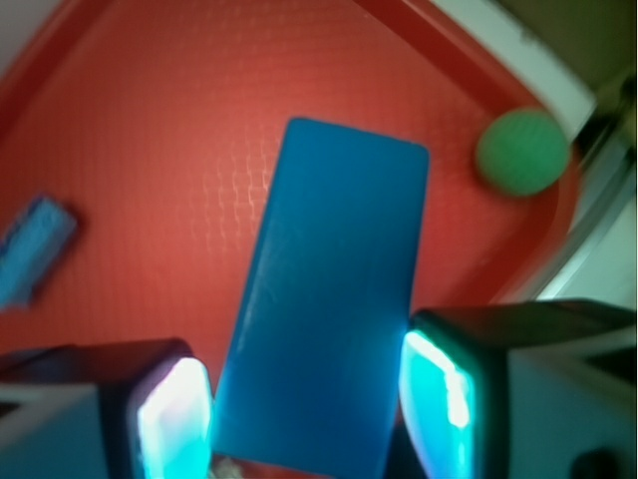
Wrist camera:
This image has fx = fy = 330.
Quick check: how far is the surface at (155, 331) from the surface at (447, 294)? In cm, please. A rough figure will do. Just about 17 cm.
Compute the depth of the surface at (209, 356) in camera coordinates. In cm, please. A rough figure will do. I'd estimate 18 cm.
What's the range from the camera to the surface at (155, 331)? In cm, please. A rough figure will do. Depth: 18 cm.
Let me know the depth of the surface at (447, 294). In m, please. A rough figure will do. Estimated at 0.18 m.
